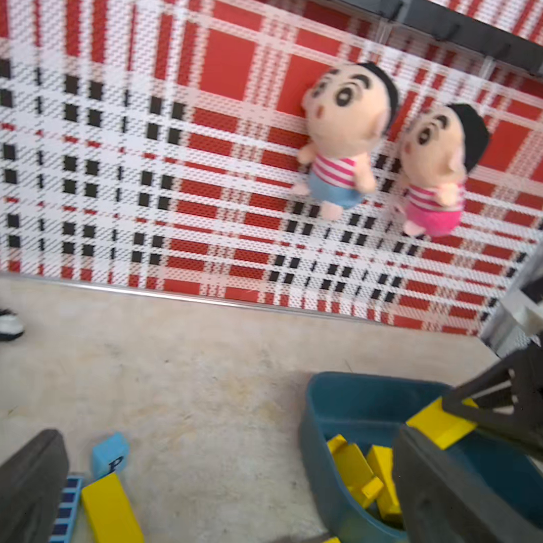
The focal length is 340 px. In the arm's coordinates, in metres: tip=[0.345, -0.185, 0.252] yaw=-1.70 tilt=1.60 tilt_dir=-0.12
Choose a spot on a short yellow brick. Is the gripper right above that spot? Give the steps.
Short yellow brick: pixel (112, 516)
Where the gripper would land: below the picture
Offset right in the picture ≈ -0.035 m
Offset up in the picture ≈ 0.101 m
Picture right, in the arm's axes = (cos(yaw), sin(yaw)) = (cos(-1.70), sin(-1.70)) = (-0.129, -0.992)
Picture up, in the arm's axes = (-sin(yaw), cos(yaw)) = (0.992, -0.129)
Move = offset right · picture right + offset up · picture up = -0.035 · (-0.129, -0.992) + 0.101 · (0.992, -0.129) = (0.105, 0.022) m
New position = tip + move = (0.345, -0.185) + (0.105, 0.022) = (0.450, -0.163) m
Length of the move = √(0.105² + 0.022²) = 0.107 m
Lined up (within 0.02 m)? 0.107 ≥ 0.02, so no
